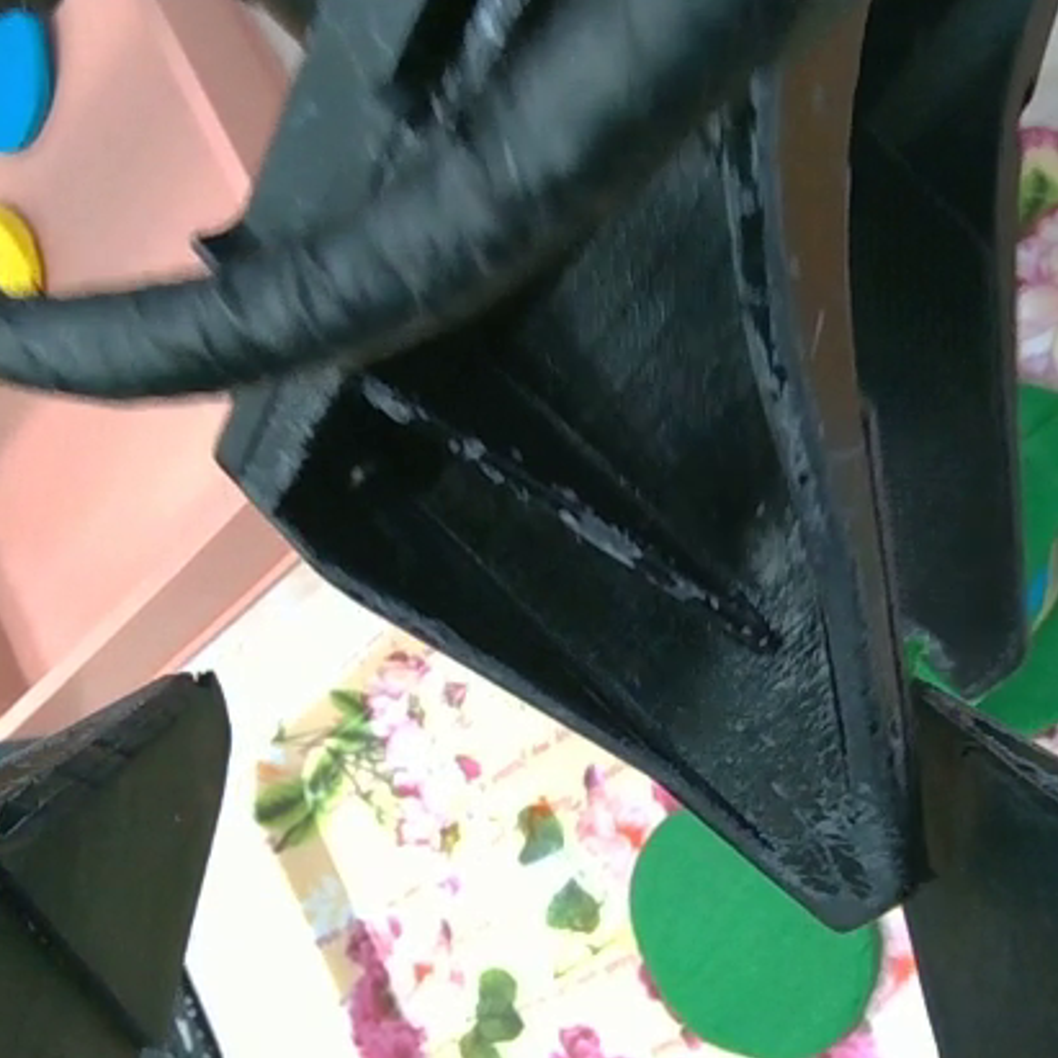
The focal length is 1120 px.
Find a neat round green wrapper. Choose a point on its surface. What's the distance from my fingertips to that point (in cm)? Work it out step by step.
Where the fingertips would meet: at (540, 699), depth ≈ 14.9 cm
Neat round green wrapper: at (763, 976), depth ≈ 26.3 cm
Ahead = object depth - fingertip depth = 26.3 - 14.9 = 11.4 cm
Right of the fingertips ≈ 5.0 cm
Down from the fingertips ≈ 8.2 cm
Straight-line distance = √(ahead² + right² + down²) = √(11.4² + 5.0² + 8.2²) = 14.9 cm
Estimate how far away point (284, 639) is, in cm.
36.5
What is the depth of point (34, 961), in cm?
9.6
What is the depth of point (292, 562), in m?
0.357
